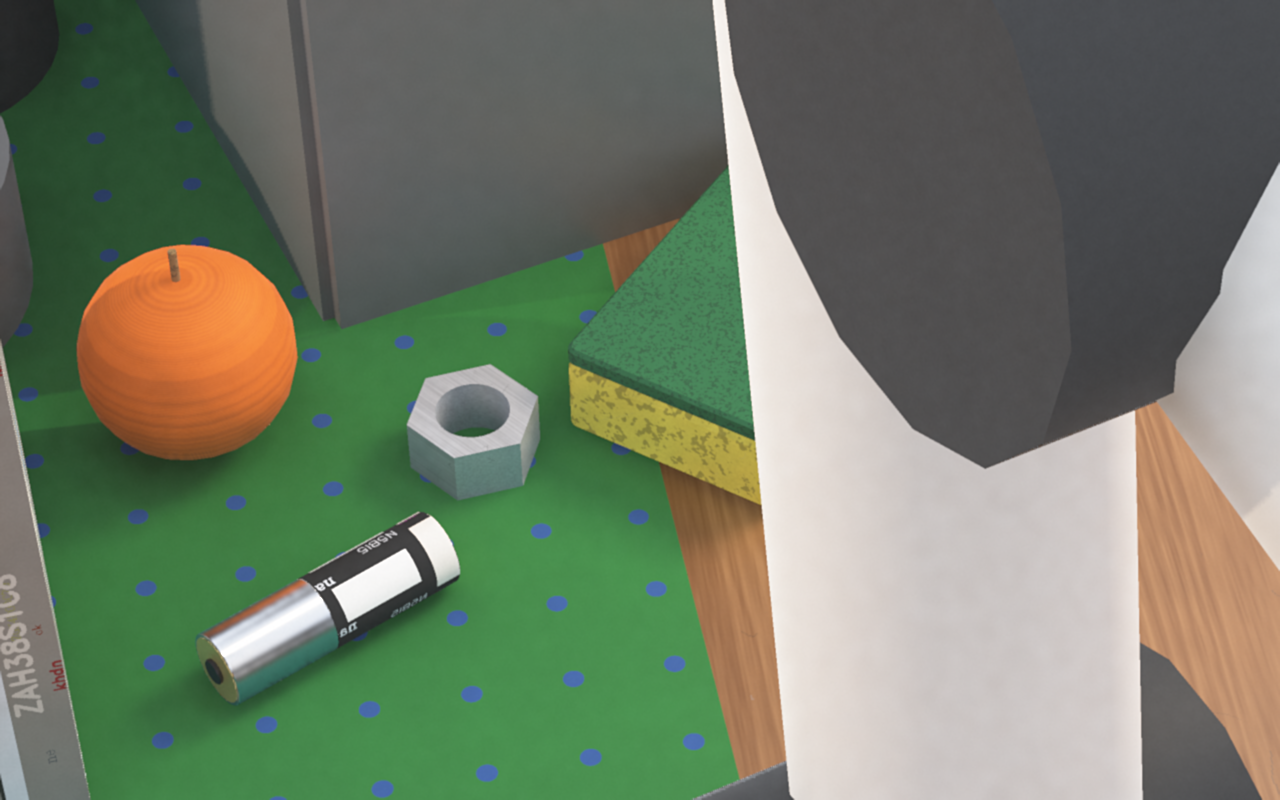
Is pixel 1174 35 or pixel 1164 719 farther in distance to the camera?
pixel 1164 719

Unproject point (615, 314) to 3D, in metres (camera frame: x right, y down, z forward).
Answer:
(-0.007, -0.024, 0.990)

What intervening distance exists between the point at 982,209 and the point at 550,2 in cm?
54.0

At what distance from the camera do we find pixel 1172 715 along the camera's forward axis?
741 millimetres

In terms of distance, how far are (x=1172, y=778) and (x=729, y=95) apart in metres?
0.189

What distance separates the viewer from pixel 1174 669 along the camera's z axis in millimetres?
750

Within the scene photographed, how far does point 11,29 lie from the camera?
108.9 cm

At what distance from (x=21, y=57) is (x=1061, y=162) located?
710 millimetres

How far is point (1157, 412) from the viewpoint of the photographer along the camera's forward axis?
1003 mm

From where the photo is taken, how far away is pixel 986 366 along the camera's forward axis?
18.61 inches

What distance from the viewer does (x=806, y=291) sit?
0.634 meters

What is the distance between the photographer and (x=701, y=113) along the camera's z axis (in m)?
1.039

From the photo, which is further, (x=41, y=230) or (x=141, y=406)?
(x=41, y=230)

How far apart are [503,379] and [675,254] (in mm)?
61

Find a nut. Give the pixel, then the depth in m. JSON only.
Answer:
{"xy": [471, 409], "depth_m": 0.999}

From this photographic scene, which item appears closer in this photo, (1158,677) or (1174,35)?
(1174,35)

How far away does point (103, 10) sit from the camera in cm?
113.8

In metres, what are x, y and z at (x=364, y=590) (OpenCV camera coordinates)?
(-0.072, 0.050, 0.937)
